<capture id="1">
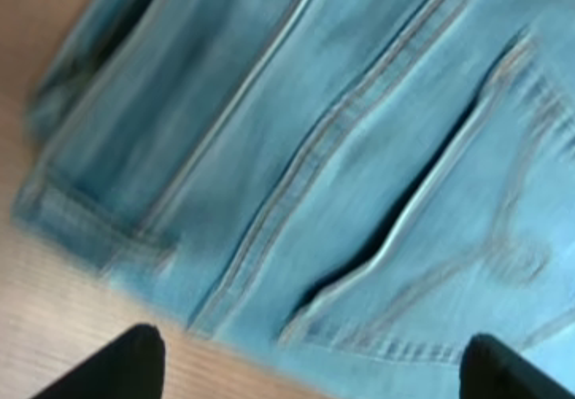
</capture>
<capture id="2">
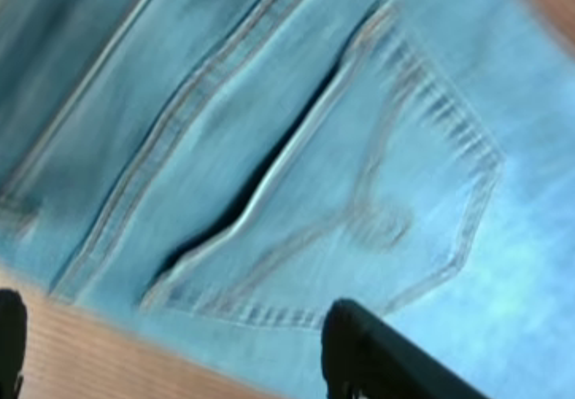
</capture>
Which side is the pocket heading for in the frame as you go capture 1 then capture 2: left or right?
left
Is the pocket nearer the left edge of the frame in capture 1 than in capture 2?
no
